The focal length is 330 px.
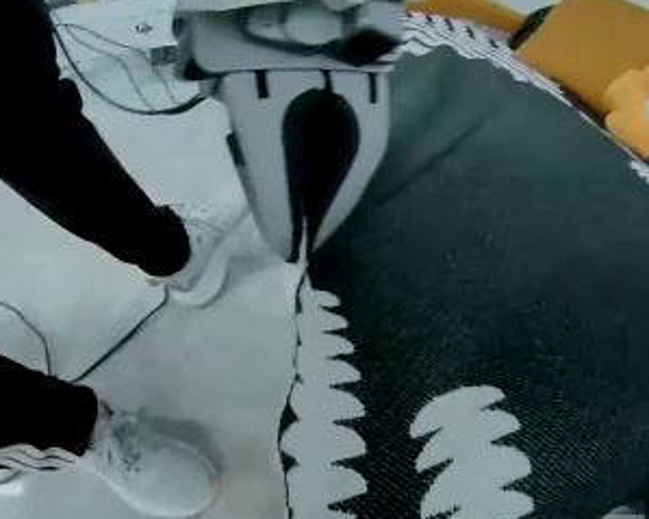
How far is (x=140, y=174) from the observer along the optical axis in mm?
717

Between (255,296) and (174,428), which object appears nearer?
(174,428)

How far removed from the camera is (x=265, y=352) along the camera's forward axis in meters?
0.49

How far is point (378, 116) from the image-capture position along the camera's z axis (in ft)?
0.62

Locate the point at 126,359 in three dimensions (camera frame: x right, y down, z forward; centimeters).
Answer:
(-32.0, 14.4, 45.7)

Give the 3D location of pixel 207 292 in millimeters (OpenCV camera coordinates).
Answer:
(-196, 48, 535)

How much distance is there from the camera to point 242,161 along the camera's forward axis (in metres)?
0.18

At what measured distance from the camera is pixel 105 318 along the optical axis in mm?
497

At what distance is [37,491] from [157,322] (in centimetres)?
34.3

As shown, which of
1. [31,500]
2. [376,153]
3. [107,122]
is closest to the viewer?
[376,153]

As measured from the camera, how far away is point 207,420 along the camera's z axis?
1.362 feet

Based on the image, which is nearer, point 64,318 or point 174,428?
point 174,428

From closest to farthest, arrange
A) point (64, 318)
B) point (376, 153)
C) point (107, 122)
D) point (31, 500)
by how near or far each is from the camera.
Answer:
1. point (376, 153)
2. point (31, 500)
3. point (64, 318)
4. point (107, 122)

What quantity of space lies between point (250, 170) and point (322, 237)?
5.9cm

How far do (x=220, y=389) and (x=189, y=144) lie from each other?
2.008 feet

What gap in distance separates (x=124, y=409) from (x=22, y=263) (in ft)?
1.41

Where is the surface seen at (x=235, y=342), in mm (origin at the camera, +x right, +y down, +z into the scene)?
(-141, 126, 497)

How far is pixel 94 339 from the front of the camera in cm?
47.1

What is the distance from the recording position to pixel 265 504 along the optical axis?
0.35 m

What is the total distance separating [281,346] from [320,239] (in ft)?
1.09

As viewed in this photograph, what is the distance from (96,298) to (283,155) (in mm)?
524

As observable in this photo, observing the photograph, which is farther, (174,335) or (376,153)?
(174,335)

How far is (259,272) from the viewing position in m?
0.58
